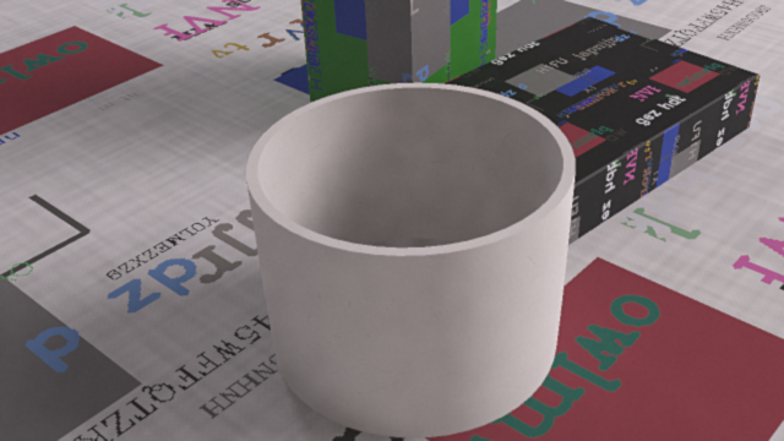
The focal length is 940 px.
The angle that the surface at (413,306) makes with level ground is 90 degrees.
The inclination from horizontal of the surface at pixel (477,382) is 89 degrees.
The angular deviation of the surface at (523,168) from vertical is 0 degrees.
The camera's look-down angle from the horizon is 35 degrees.
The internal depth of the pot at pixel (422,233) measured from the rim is 7 cm.
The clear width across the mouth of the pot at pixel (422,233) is 10 cm.
